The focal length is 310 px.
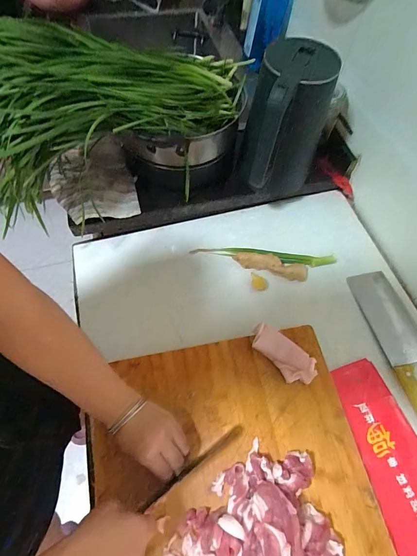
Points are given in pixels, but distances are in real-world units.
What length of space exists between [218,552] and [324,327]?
36.0 cm

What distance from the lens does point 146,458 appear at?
15.05 inches

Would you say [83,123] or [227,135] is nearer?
[83,123]

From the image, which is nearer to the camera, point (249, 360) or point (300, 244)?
point (249, 360)

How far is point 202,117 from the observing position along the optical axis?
557mm

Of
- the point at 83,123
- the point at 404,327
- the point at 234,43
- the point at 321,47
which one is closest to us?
the point at 83,123

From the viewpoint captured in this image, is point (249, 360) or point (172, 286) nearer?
point (249, 360)

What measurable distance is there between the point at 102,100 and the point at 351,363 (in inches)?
22.05

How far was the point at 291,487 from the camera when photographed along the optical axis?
40.9 centimetres

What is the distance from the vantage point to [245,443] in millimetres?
455

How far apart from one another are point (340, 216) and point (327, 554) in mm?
568

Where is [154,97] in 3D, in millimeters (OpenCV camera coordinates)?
(-85, -283, 493)

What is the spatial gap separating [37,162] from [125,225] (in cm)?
20.2

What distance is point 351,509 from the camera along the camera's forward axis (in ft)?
1.365

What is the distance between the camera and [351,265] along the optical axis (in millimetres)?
620

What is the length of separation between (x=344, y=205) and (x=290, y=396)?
1.455ft

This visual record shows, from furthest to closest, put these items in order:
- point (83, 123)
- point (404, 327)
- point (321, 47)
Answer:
1. point (404, 327)
2. point (321, 47)
3. point (83, 123)

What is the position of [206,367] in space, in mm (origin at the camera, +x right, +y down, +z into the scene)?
(-3, 143, 500)

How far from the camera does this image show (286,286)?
0.601 meters

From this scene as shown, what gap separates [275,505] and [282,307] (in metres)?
0.301

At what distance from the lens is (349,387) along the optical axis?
0.514m

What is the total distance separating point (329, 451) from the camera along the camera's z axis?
0.442 metres

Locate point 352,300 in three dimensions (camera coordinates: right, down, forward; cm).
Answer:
(26.7, 4.1, 58.2)
